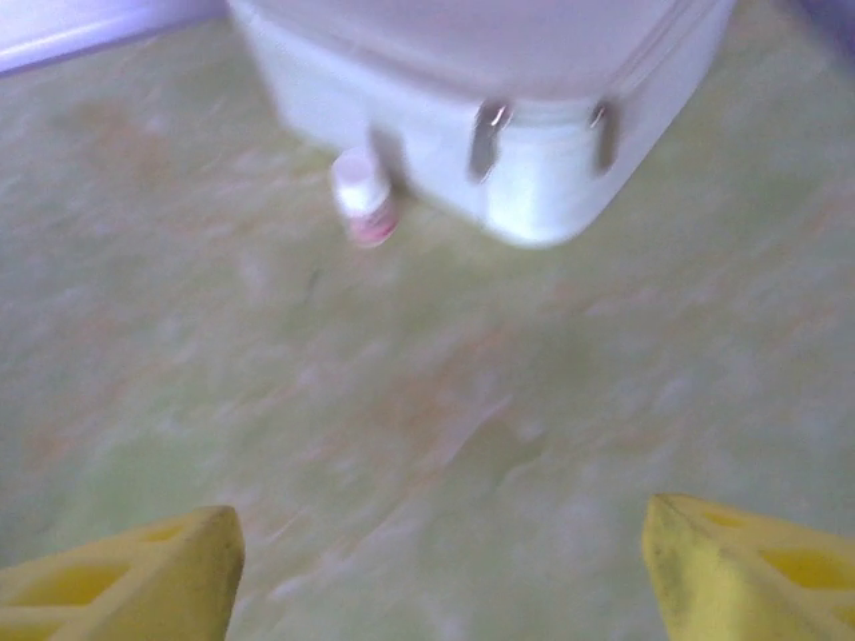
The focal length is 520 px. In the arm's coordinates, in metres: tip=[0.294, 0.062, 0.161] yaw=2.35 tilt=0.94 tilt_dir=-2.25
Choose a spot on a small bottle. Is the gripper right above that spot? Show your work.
Small bottle: pixel (361, 198)
Where the gripper would land: (497, 568)
Gap right in the picture ≈ -0.056 m
Gap up in the picture ≈ 0.181 m
Picture right, in the arm's axes = (cos(yaw), sin(yaw)) = (cos(2.35), sin(2.35)) = (-0.703, 0.711)
Picture up, in the arm's axes = (-sin(yaw), cos(yaw)) = (-0.711, -0.703)
Move = gap right * picture right + gap up * picture up = -0.056 * (-0.703, 0.711) + 0.181 * (-0.711, -0.703) = (-0.089, -0.167) m
New position = tip + move = (0.294, 0.062) + (-0.089, -0.167) = (0.205, -0.105) m
Distance to move = sqrt((-0.089)^2 + (-0.167)^2) = 0.189 m
Lined up (within 0.02 m)? 0.189 >= 0.02, so no
